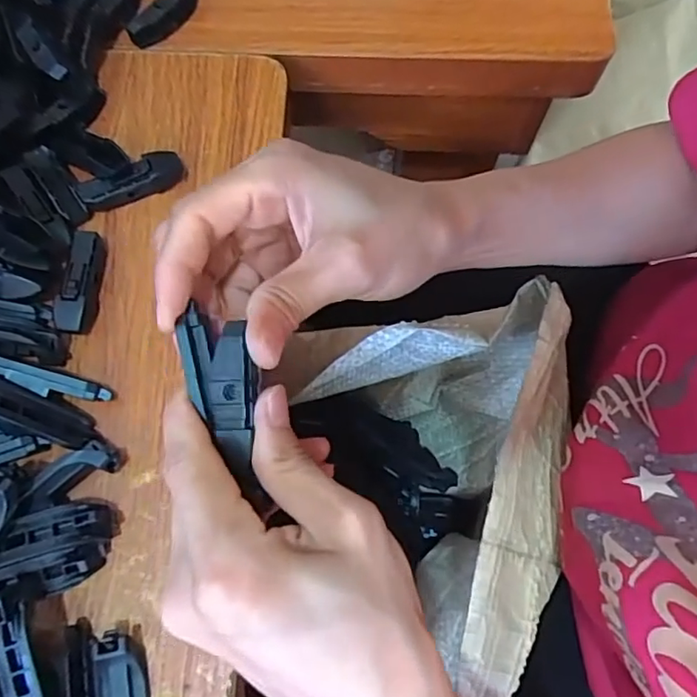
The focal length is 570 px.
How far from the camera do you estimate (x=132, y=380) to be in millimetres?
282

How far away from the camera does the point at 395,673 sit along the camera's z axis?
0.525 ft

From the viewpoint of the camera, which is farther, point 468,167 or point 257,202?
point 468,167

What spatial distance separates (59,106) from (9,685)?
27.9cm

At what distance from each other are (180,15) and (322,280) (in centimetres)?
25.1

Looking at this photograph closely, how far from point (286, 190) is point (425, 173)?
34.4 cm

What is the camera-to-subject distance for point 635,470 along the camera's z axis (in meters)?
0.267

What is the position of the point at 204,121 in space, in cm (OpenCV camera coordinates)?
(-8.3, -13.0, 33.1)

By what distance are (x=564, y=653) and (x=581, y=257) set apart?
21.8 centimetres

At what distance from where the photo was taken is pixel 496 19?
0.360 metres

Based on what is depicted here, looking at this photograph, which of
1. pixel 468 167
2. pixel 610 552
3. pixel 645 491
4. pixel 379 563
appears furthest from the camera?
pixel 468 167

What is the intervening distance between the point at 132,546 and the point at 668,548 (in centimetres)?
22.4

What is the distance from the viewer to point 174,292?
0.196 metres

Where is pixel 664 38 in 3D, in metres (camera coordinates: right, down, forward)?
(0.404, -0.396, 0.733)

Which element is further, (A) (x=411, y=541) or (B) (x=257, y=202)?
(A) (x=411, y=541)

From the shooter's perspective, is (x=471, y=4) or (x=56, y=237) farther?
(x=471, y=4)

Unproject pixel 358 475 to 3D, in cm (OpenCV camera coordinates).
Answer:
(0.7, 8.9, 40.1)

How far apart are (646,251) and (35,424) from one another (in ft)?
1.037

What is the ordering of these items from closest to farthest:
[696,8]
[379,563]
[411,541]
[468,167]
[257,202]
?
1. [379,563]
2. [257,202]
3. [411,541]
4. [468,167]
5. [696,8]

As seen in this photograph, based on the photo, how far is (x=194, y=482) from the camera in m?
0.169

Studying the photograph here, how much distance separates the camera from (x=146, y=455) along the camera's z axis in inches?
10.68

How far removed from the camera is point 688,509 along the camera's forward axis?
9.41 inches

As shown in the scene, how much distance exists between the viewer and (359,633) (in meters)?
0.158
